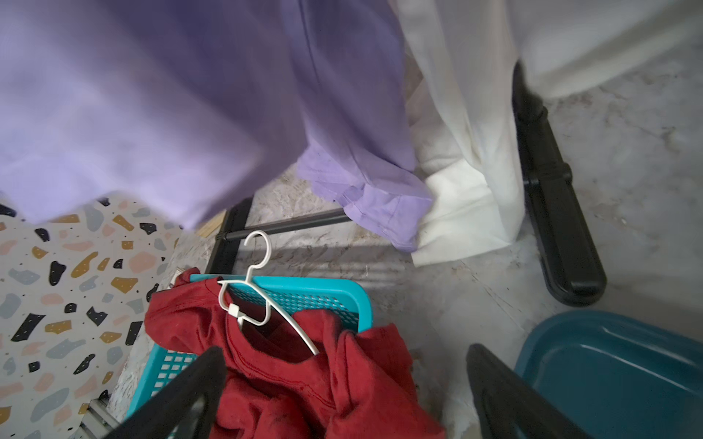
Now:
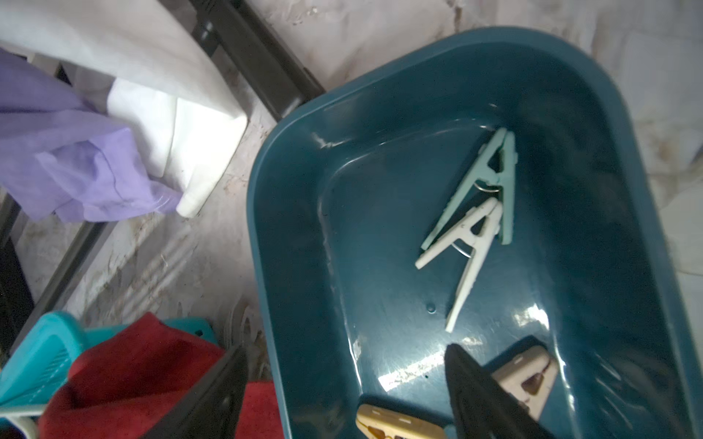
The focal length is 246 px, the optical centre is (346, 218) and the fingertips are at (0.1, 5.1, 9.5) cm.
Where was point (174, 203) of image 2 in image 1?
[411, 249]
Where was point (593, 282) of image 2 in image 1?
out of view
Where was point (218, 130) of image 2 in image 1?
[482, 234]
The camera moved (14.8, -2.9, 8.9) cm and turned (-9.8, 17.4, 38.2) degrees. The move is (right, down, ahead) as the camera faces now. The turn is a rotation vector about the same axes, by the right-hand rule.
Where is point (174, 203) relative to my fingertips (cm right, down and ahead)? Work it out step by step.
Match in image 1: (411, 249)
Lens distortion: small
With the camera's turn undone = (411, 249) rotated by (9.8, -17.4, -38.2) degrees = (332, 188)
Disparity in x = 332 − 174 = 158 px
Pixels from centre = 332 − 346 = -14 px
Depth = (focal length × move right − pixels from centre × move ahead) ÷ disparity = (246 × 14.8 − (-14) × 8.9) ÷ 158 = (3640.8 − (-124.6)) ÷ 158 = 3765.4 ÷ 158 = 23.8 cm
Right of the camera ≈ -16.7 cm
Down from the camera ≈ -1.3 cm
Offset = (right, down, depth) − fingertips = (-16.7, -1.3, 23.8) − (0.1, 5.1, 9.5) = (-16.8, -6.4, 14.3) cm
Between the fingers? no
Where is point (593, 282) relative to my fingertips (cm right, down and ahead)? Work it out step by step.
Match in image 1: out of view, so can't triangulate
Depth by eye ≈ 11.2 cm
Right of the camera ≈ 11.3 cm
Down from the camera ≈ 2.7 cm
Offset = (right, down, depth) − fingertips = (11.3, 2.7, 11.2) − (0.1, 5.1, 9.5) = (11.2, -2.4, 1.7) cm
Between the fingers? no
